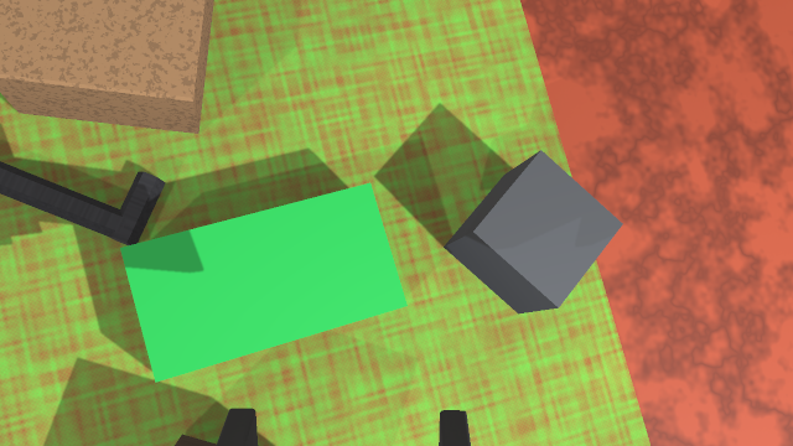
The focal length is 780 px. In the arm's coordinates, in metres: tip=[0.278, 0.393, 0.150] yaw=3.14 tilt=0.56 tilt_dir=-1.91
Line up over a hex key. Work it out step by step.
Hex key: pixel (87, 207)
Where the gripper would land: (307, 406)
Offset right in the picture ≈ -0.067 m
Offset up in the picture ≈ 0.059 m
Picture right, in the arm's axes = (cos(yaw), sin(yaw)) = (cos(3.14), sin(3.14)) = (-1.000, 0.002)
Picture up, in the arm's axes = (-sin(yaw), cos(yaw)) = (-0.002, -1.000)
Move = offset right * picture right + offset up * picture up = -0.067 * (-1.000, 0.002) + 0.059 * (-0.002, -1.000) = (0.067, -0.059) m
Goal = tip + move = (0.278, 0.393) + (0.067, -0.059) = (0.345, 0.334) m
Length of the move = sqrt(0.067^2 + (-0.059)^2) = 0.089 m
Already lined up (within 0.02 m)? 0.089 >= 0.02, so no
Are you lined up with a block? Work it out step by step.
Block: pixel (262, 280)
Where the gripper would land: (307, 406)
Offset right in the picture ≈ -0.016 m
Offset up in the picture ≈ 0.037 m
Picture right, in the arm's axes = (cos(yaw), sin(yaw)) = (cos(3.14), sin(3.14)) = (-1.000, 0.002)
Picture up, in the arm's axes = (-sin(yaw), cos(yaw)) = (-0.002, -1.000)
Move = offset right * picture right + offset up * picture up = -0.016 * (-1.000, 0.002) + 0.037 * (-0.002, -1.000) = (0.016, -0.037) m
Goal = tip + move = (0.278, 0.393) + (0.016, -0.037) = (0.294, 0.356) m
Length of the move = sqrt(0.016^2 + (-0.037)^2) = 0.040 m
Lined up (within 0.02 m)? 0.040 >= 0.02, so no
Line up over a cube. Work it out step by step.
Cube: pixel (534, 236)
Where the gripper would land: (307, 406)
Offset right in the picture ≈ 0.063 m
Offset up in the picture ≈ 0.051 m
Picture right, in the arm's axes = (cos(yaw), sin(yaw)) = (cos(3.14), sin(3.14)) = (-1.000, 0.002)
Picture up, in the arm's axes = (-sin(yaw), cos(yaw)) = (-0.002, -1.000)
Move = offset right * picture right + offset up * picture up = 0.063 * (-1.000, 0.002) + 0.051 * (-0.002, -1.000) = (-0.063, -0.051) m
Goal = tip + move = (0.278, 0.393) + (-0.063, -0.051) = (0.215, 0.342) m
Length of the move = sqrt((-0.063)^2 + (-0.051)^2) = 0.081 m
Already lined up (within 0.02 m)? 0.081 >= 0.02, so no
